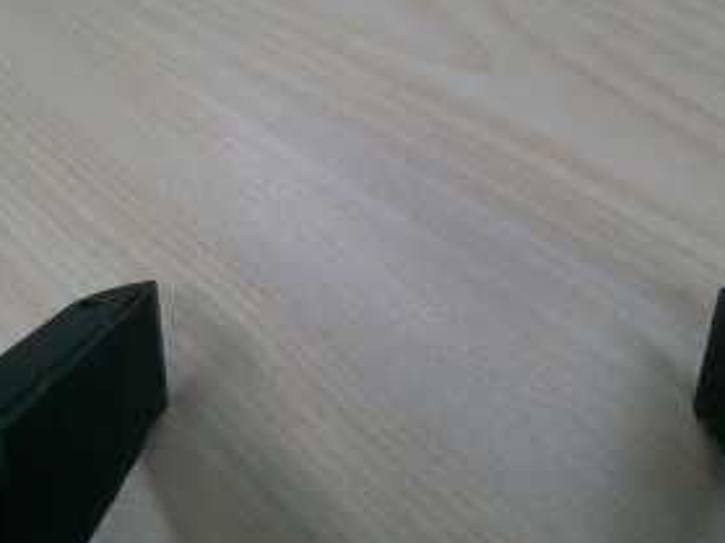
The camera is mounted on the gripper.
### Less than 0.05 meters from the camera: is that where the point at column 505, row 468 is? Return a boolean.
false

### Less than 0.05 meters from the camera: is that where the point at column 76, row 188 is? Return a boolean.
false

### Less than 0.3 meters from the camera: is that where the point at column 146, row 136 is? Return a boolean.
true

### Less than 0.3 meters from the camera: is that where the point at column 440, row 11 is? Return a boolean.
true

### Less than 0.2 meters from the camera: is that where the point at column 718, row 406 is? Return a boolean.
true

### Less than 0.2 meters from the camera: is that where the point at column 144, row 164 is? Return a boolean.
true

